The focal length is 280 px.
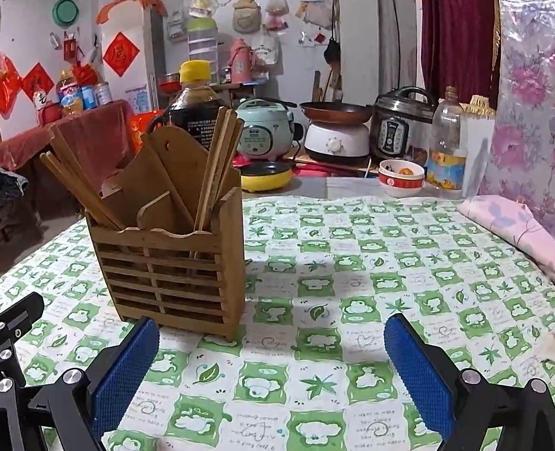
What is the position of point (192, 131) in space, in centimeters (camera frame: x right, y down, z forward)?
(-8.3, -9.3, 25.3)

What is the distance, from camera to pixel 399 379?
20.0 centimetres

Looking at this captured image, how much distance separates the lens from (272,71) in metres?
2.18

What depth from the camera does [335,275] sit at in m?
0.35

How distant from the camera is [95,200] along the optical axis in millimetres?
220

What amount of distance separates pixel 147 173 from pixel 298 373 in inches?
9.51

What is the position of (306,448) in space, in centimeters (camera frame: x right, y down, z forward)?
(2.2, 16.0, 15.2)

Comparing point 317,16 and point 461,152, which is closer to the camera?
point 461,152

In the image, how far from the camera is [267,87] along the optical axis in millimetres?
2254

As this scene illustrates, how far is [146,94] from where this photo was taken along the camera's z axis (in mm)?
2058

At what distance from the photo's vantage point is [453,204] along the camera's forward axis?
1.843ft

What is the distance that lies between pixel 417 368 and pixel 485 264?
1.273ft

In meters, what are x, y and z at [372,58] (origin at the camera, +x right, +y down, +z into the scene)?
(0.756, -1.341, 1.837)

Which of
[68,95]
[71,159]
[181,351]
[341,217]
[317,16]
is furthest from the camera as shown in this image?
[317,16]

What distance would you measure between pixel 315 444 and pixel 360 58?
2.35m

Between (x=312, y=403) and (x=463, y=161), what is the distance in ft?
2.22

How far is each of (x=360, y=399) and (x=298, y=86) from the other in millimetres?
2462

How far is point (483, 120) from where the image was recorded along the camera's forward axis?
607 mm

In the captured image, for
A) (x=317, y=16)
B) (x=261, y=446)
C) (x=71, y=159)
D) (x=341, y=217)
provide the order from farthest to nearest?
(x=317, y=16)
(x=341, y=217)
(x=71, y=159)
(x=261, y=446)

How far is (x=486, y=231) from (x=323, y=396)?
1.561 feet

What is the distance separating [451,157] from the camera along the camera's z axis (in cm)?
58.9

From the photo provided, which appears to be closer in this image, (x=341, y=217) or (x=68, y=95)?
(x=341, y=217)
